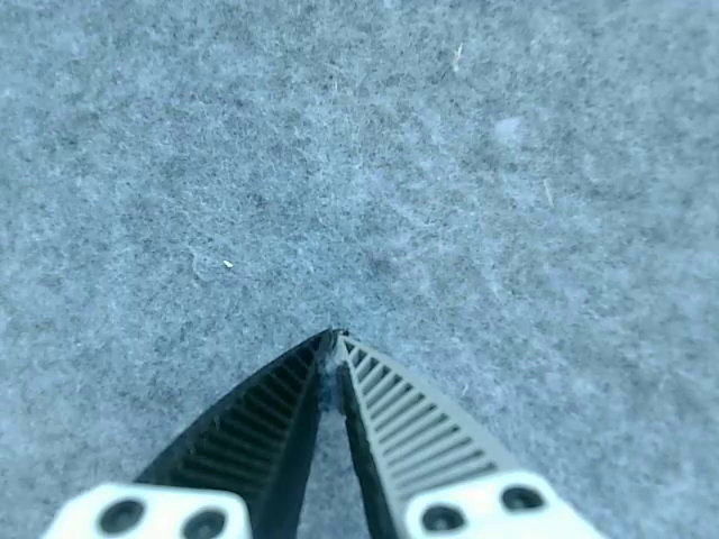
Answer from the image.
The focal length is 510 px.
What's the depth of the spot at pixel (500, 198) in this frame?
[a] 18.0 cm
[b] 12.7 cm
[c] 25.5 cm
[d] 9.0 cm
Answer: [b]
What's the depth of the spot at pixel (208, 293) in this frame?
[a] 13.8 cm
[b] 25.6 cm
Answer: [a]
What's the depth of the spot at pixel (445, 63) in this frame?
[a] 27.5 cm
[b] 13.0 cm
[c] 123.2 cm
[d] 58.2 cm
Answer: [b]
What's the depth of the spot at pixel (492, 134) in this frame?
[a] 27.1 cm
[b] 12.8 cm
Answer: [b]
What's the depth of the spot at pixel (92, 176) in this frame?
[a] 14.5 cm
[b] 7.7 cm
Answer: [a]
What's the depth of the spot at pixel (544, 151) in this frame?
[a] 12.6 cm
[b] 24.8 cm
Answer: [a]
